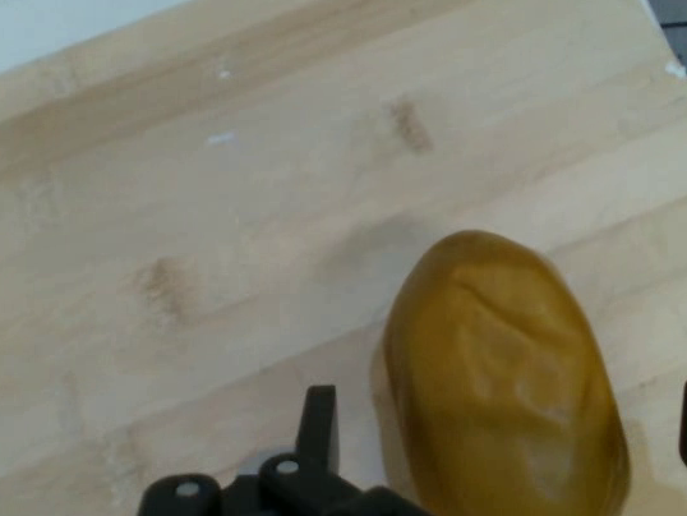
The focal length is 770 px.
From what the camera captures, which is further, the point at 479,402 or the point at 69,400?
the point at 69,400

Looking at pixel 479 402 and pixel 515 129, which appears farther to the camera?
pixel 515 129

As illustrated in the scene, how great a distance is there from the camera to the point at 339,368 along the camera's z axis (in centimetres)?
24.7

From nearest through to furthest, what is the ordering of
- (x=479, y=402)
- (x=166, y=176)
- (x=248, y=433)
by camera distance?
1. (x=479, y=402)
2. (x=248, y=433)
3. (x=166, y=176)

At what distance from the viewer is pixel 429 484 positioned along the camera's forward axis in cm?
19.2

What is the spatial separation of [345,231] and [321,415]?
0.365 ft

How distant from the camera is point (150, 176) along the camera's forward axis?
0.28m

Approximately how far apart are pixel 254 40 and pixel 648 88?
0.14m

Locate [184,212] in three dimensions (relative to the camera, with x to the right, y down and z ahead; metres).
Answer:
(-0.055, -0.016, 0.271)

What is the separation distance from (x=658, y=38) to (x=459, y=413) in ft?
0.56

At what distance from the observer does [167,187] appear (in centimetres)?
27.5

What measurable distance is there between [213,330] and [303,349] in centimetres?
3.1

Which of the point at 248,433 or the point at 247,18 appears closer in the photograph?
the point at 248,433

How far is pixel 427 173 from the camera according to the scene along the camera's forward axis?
268 mm

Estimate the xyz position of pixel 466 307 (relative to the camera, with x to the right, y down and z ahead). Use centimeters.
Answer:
(3.1, 1.3, 19.5)

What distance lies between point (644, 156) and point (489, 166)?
5.2cm

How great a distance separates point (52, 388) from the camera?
253mm

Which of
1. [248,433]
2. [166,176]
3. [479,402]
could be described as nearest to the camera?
[479,402]

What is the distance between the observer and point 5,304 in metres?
0.26

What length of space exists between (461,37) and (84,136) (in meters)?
0.14

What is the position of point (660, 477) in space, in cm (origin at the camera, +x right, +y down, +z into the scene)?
(9.4, 6.5, 22.7)

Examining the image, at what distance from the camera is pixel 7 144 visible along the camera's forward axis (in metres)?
0.29

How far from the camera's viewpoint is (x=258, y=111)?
0.28 m
